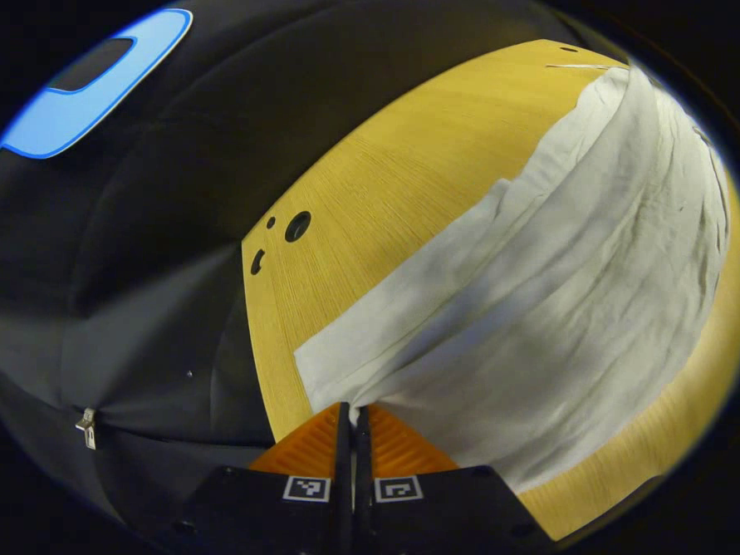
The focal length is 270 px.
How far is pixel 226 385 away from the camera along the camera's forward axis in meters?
0.45

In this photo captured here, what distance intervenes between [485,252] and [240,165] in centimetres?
38.3

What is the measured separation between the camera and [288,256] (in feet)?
1.13

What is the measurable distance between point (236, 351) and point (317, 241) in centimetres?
34.8

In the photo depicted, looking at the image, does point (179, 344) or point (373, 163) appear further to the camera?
point (179, 344)

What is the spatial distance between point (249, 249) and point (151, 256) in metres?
0.20

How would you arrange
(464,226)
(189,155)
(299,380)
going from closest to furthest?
(464,226) < (299,380) < (189,155)

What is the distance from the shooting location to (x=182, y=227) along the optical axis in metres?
0.37

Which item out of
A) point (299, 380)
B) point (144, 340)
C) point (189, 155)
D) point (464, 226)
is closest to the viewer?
point (464, 226)

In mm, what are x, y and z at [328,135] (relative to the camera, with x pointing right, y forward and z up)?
(-66, 385, 271)

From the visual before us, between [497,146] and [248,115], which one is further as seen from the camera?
[248,115]

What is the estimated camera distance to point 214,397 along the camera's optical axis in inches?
16.44

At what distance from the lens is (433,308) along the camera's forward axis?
17.4 cm

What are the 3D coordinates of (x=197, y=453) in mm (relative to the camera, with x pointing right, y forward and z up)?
(-327, 318, -381)

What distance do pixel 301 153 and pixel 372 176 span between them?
0.554 feet

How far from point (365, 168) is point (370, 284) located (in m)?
0.20

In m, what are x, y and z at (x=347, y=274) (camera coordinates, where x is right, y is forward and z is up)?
(-0.022, 0.262, 0.003)

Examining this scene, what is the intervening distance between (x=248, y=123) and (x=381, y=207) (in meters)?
0.25

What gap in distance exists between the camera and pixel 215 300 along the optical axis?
470 mm

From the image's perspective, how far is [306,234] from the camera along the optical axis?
34.2 centimetres

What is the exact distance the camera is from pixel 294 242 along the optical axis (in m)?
0.35

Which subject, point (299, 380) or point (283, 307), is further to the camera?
point (283, 307)

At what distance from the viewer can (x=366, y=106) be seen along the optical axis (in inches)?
14.19
